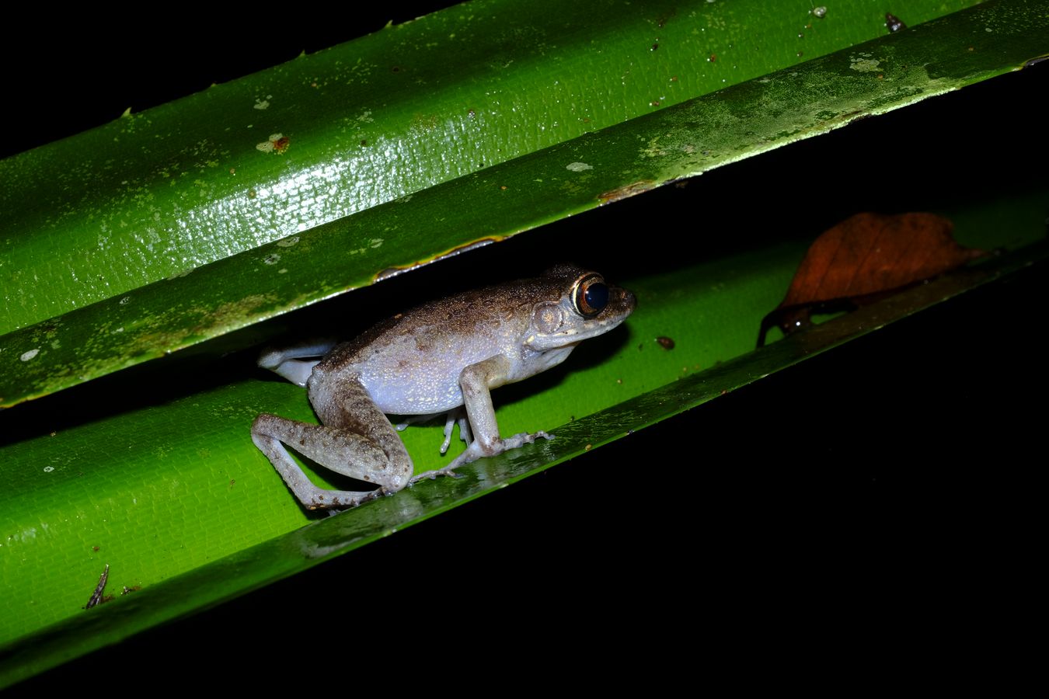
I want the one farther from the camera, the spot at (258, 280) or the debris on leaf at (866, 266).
The debris on leaf at (866, 266).
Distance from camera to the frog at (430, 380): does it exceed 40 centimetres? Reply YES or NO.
NO.
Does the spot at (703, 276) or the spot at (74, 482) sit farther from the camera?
The spot at (703, 276).
